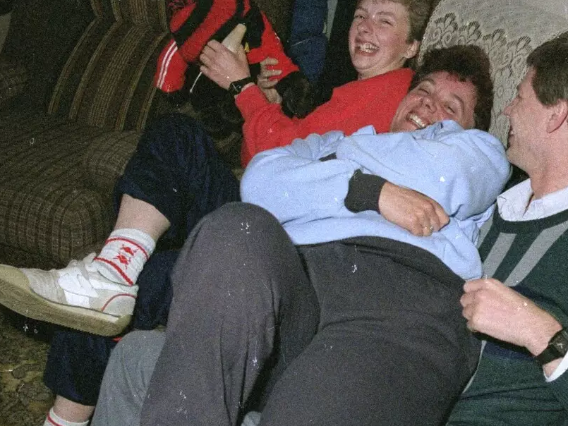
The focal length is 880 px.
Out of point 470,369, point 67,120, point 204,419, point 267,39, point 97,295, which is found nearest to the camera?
point 204,419

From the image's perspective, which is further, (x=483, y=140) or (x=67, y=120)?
(x=67, y=120)

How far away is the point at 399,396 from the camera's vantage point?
1311 mm

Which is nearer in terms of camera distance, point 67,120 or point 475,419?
point 475,419

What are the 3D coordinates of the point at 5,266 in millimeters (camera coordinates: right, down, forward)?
(-542, 105, 1785)

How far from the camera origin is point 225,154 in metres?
2.70

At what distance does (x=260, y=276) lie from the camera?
1.31m

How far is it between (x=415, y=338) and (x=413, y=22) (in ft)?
3.61

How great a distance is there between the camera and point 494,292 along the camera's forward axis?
4.45 ft

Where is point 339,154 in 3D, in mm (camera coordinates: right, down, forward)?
(111, -117, 1741)

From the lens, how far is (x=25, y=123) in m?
3.04

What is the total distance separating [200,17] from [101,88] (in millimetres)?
777

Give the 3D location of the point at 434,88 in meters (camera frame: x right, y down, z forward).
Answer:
(0.33, -0.27, 1.89)

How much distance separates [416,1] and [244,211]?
1099 mm

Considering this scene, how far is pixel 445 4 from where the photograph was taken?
89.3 inches

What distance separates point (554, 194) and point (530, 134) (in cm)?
12

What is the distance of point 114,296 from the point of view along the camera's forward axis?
1.82 meters

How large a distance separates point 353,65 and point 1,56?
5.16 feet

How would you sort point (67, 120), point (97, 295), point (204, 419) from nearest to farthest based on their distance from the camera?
point (204, 419) < point (97, 295) < point (67, 120)

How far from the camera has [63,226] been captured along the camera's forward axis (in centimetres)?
245

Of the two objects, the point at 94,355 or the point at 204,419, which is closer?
the point at 204,419

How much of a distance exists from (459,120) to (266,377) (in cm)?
74

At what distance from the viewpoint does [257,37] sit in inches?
92.3
